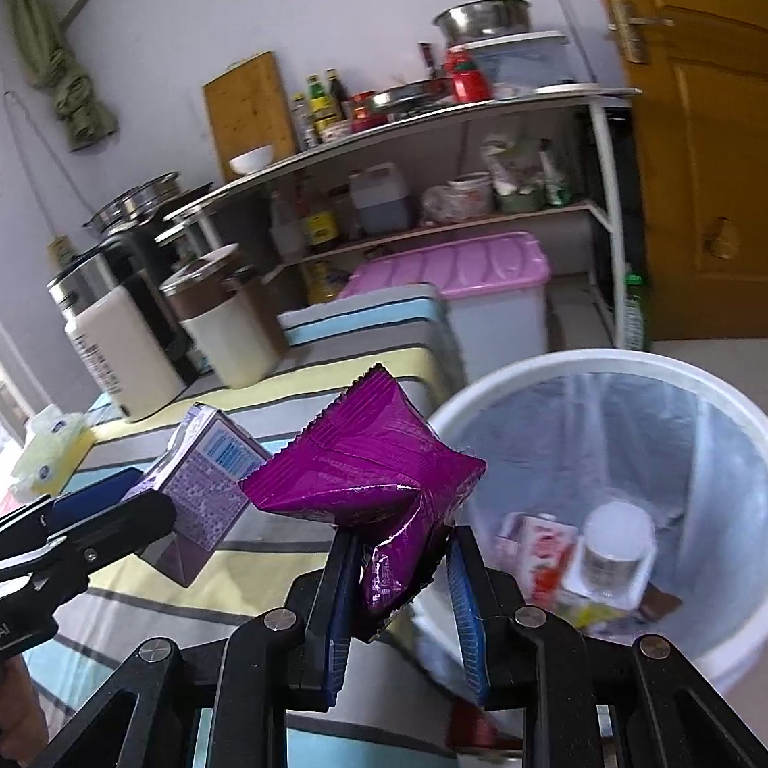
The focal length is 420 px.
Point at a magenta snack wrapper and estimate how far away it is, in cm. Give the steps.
Position in the image: (367, 465)
Endpoints: (308, 425), (430, 542)
Size in pixels = sqrt((430 - 308)^2 + (542 - 425)^2) = 169 px
True size: about 4.6 cm
Depth = focal length * true size / size in pixels = 420 * 4.6 / 169 = 11.4 cm
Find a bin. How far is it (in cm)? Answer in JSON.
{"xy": [565, 429], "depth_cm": 31.0}
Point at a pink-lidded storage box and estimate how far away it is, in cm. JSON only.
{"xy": [490, 279], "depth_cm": 88.0}
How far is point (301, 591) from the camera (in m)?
0.091
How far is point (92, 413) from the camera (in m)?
0.560
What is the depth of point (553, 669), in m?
0.062
